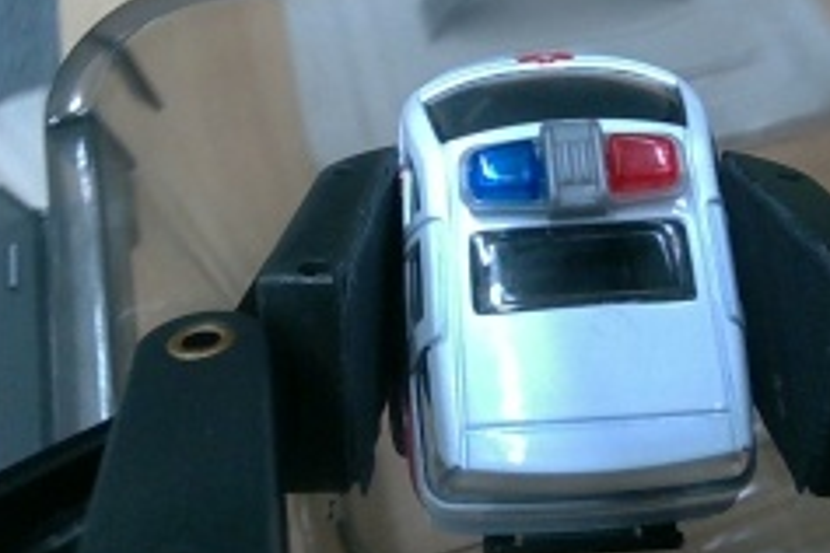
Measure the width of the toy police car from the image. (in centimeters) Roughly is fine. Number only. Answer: 4
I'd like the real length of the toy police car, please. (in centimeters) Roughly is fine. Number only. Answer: 6
